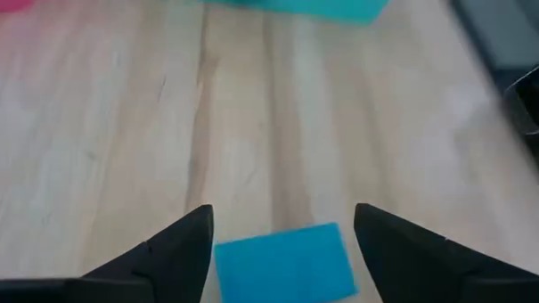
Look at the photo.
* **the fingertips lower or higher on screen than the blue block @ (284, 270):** higher
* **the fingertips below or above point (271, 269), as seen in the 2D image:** above
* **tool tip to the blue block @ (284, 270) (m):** 0.04
